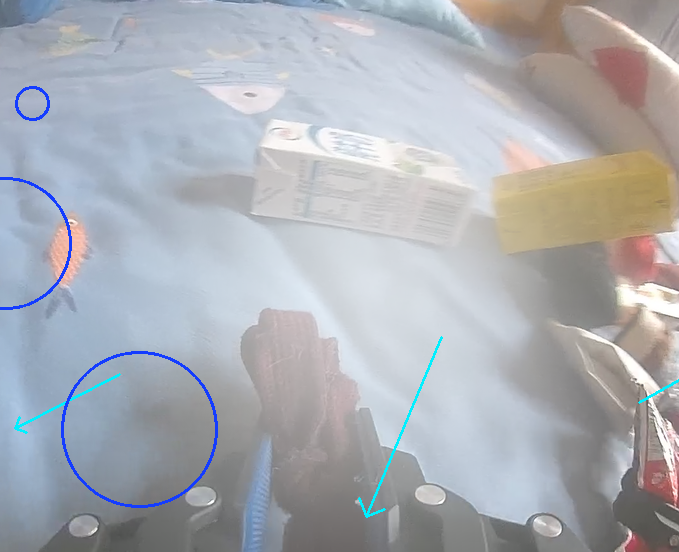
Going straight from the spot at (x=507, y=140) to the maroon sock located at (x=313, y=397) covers 43.0 cm.
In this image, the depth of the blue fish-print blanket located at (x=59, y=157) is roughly 19.6 cm.
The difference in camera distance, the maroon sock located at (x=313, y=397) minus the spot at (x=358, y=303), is -6.9 cm.
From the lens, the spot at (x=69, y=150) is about 20.3 cm away.
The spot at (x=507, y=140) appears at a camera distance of 42.2 cm.
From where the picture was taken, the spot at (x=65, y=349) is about 11.9 cm away.
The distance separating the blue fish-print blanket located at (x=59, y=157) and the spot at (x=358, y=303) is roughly 20.9 cm.
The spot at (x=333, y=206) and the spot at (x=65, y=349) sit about 13.9 cm from each other.
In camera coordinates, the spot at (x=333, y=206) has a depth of 19.3 cm.
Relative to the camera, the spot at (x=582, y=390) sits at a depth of 18.2 cm.
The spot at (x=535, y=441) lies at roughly 15.2 cm from the camera.
